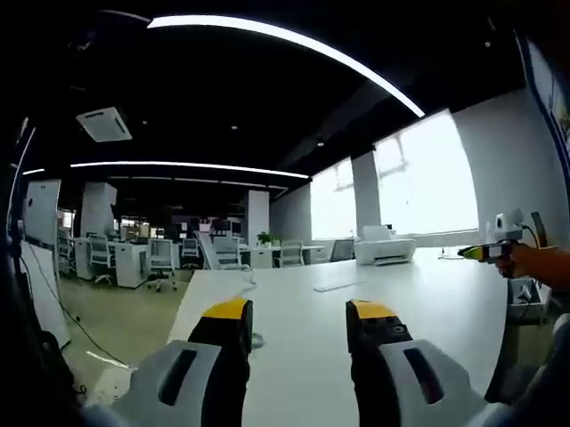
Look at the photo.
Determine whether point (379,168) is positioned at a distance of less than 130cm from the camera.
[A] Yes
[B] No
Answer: [B]
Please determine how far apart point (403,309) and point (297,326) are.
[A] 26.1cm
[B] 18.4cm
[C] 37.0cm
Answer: [A]
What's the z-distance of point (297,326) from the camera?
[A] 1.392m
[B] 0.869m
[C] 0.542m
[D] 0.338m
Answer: [D]
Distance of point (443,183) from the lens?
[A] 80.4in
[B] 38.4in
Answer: [A]
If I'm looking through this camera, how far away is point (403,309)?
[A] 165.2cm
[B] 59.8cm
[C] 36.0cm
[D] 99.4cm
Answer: [C]
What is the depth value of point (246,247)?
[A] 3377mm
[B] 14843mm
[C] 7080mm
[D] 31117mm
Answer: [A]
